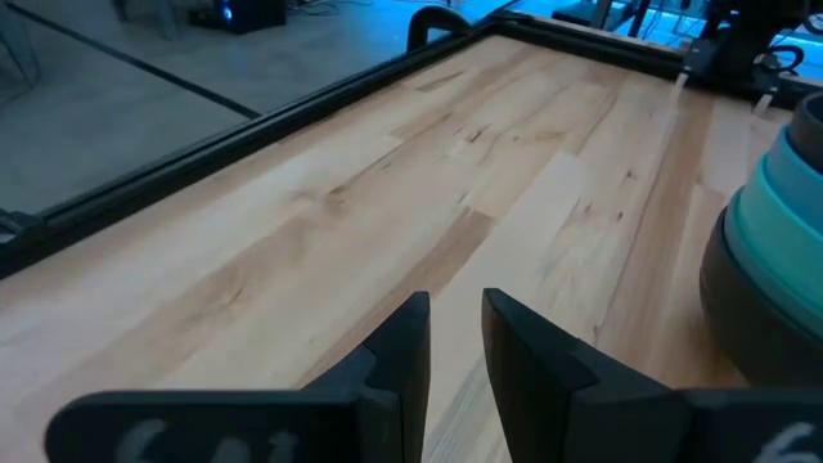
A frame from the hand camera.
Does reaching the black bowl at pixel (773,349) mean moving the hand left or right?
right

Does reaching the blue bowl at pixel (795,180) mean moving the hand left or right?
right

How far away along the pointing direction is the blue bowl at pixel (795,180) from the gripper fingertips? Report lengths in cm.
9.3

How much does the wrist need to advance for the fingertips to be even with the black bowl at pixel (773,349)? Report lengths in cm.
7.7

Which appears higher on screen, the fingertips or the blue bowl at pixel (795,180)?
the blue bowl at pixel (795,180)

